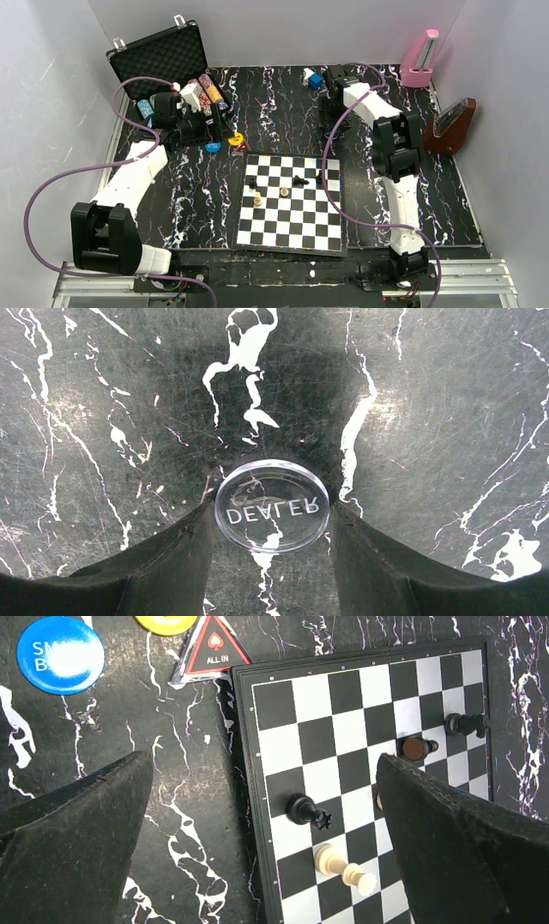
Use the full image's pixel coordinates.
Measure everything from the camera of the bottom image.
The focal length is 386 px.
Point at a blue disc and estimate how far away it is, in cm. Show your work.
Pixel: (59, 652)
Opposite edges: (60, 616), (60, 695)
Span in the image = 695 - 616 = 79 px
True span ≈ 5.0 cm
Distance from the camera = focal length · true span / span in the image = 386 · 5.0 / 79 = 24.4 cm
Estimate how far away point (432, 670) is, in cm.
38.6
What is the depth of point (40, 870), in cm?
7.8
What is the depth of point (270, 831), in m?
0.306
